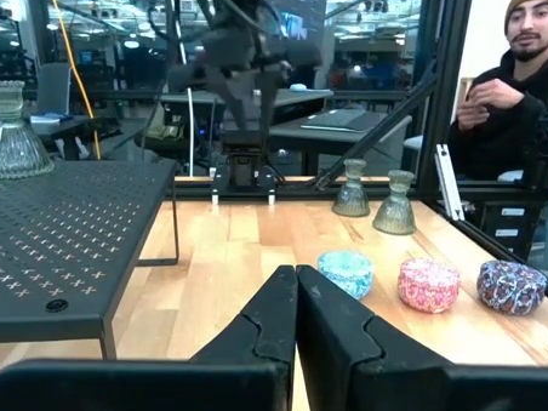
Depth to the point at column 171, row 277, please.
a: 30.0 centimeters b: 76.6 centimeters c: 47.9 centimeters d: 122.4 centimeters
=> c
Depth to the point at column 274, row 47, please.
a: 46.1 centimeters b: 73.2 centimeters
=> a
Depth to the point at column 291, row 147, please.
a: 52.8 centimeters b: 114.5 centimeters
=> b
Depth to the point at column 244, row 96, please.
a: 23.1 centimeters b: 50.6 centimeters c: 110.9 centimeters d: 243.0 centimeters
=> b
